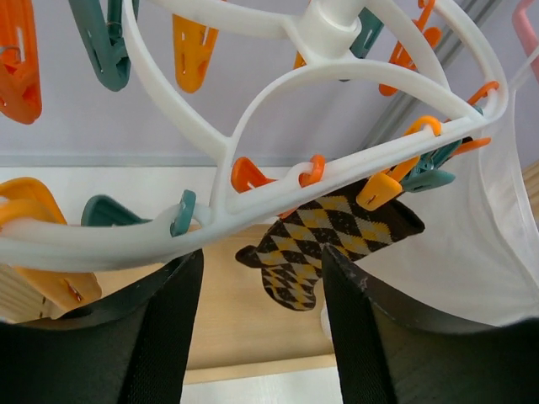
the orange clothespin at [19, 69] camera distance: 5 inches
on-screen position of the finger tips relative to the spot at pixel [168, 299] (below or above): Above
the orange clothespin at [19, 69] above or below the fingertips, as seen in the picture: Above
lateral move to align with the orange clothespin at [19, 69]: Left: 4 inches
